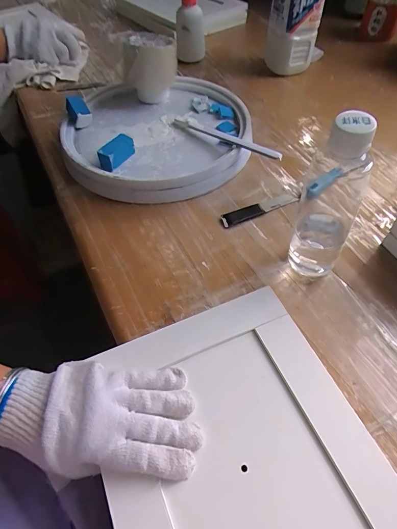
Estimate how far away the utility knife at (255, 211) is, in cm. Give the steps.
Edge pixels: (221, 223), (300, 196)
Physical span across the line of sight ≈ 11.4 cm
Apparent span = sqrt((300 - 221)^2 + (223 - 196)^2) = 83 px
Focal length ≈ 340 px
Distance from the camera = focal length * physical span / apparent span = 340 * 11.4 / 83 = 46.7 cm
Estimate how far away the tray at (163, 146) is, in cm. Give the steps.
Edge pixels: (62, 155), (252, 130)
Physical span across the line of sight ≈ 30.1 cm
Apparent span = sqrt((252 - 62)^2 + (155 - 130)^2) = 192 px
Distance from the camera = focal length * physical span / apparent span = 340 * 30.1 / 192 = 53.3 cm
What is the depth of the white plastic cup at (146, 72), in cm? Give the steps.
Edge pixels: (149, 33), (149, 104)
Physical span across the line of sight ≈ 11.9 cm
Apparent span = 104 - 33 = 71 px
Distance from the camera = focal length * physical span / apparent span = 340 * 11.9 / 71 = 57.0 cm
